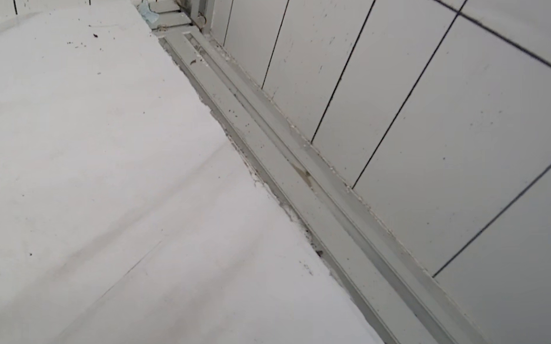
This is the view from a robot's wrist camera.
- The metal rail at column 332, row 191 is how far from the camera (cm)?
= 30.0
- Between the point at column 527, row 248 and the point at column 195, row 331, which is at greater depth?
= point at column 527, row 248
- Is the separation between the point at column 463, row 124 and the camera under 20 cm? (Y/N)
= N
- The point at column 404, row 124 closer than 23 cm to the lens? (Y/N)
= N
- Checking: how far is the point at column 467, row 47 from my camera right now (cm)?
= 29.2
